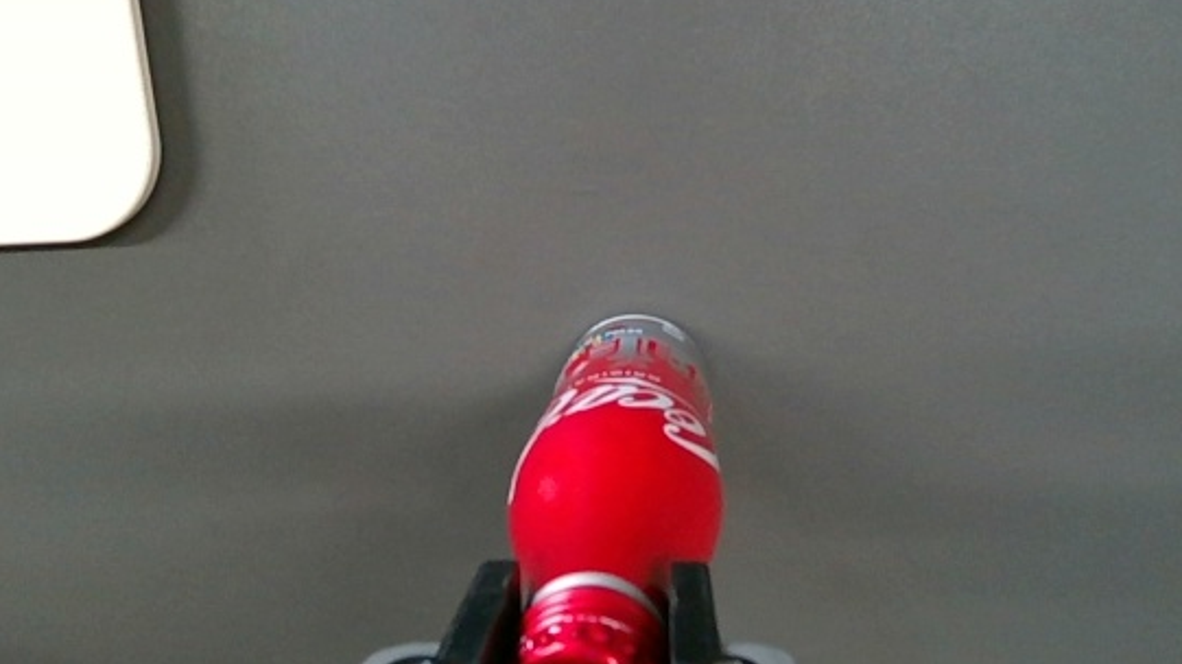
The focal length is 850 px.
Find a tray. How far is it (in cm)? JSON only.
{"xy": [25, 38], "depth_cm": 27.7}
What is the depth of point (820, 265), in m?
0.294
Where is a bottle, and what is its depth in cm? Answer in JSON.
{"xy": [615, 483], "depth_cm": 16.2}
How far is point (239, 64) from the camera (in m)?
0.282
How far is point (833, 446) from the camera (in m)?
0.306
